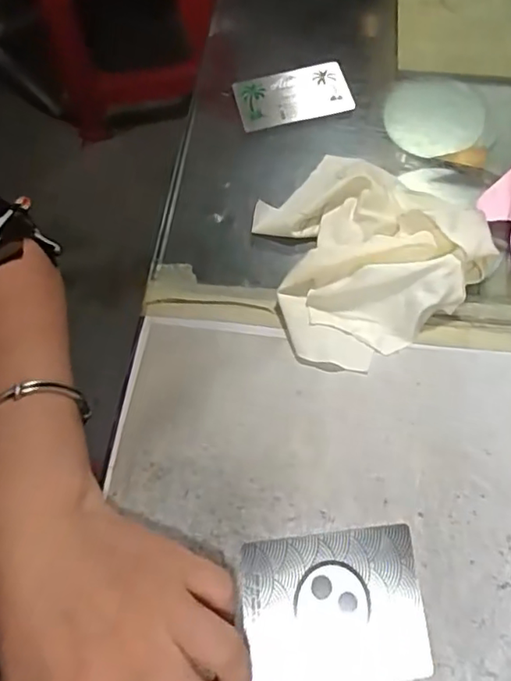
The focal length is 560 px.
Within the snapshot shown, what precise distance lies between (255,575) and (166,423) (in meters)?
0.089

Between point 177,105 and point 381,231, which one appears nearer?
point 381,231

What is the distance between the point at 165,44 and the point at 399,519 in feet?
5.367

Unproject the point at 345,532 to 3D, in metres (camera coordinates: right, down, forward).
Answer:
(0.049, 0.094, 0.322)

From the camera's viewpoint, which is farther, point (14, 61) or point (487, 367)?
point (14, 61)

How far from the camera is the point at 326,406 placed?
341 millimetres

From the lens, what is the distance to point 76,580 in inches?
11.13

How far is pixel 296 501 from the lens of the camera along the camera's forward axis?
0.328 metres

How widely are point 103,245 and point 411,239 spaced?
962 mm

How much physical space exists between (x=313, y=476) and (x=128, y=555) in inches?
3.88

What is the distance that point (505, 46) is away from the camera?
41.6cm

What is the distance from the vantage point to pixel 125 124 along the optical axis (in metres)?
1.349

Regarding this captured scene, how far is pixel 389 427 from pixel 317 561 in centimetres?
7.7

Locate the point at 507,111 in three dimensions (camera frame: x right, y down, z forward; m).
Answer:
(0.204, -0.184, 0.410)

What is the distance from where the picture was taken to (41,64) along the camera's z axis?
1388mm

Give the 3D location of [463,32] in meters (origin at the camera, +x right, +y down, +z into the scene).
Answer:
(0.180, -0.266, 0.428)

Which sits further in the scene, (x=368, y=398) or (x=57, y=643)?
(x=368, y=398)

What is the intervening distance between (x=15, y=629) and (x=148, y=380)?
0.411 feet

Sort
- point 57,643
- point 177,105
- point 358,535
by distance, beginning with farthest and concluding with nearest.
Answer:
point 177,105 → point 358,535 → point 57,643

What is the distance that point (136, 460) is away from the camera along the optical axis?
34.1 cm

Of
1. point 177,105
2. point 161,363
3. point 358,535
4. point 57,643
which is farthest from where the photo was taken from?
point 177,105

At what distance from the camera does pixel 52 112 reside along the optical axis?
4.585ft

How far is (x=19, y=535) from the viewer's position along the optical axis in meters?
0.292
